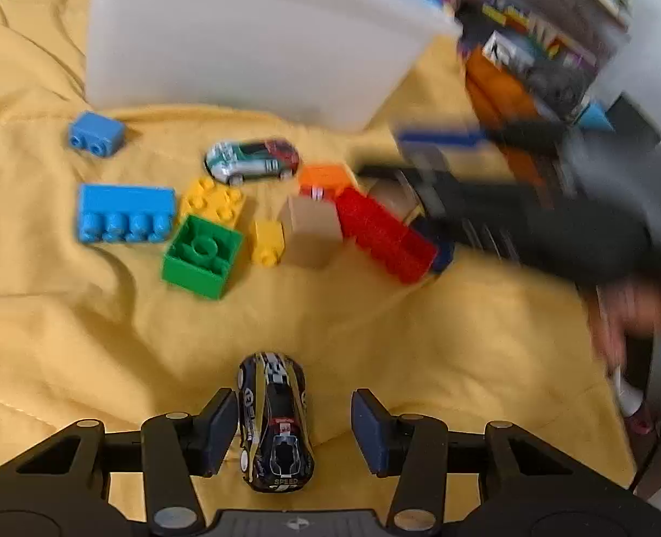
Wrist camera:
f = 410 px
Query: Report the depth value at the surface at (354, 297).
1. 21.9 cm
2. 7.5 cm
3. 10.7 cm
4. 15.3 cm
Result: 1
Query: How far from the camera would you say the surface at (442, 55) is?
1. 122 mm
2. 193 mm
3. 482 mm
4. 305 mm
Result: 3
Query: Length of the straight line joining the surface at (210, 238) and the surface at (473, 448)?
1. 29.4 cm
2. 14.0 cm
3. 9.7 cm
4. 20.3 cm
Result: 2
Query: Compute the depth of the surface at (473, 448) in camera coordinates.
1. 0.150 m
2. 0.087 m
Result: 2
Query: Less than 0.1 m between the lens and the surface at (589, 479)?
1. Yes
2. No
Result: 1
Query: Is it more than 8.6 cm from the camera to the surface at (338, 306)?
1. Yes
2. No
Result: 1
